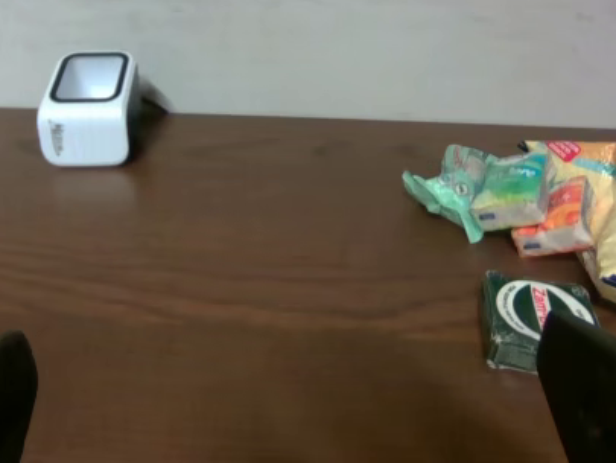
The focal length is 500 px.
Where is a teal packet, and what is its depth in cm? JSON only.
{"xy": [447, 191], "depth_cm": 42.0}
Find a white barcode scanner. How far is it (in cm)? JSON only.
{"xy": [92, 99], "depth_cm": 49.0}
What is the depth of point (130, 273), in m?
0.369
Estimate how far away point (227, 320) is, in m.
0.330
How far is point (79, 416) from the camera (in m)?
0.269
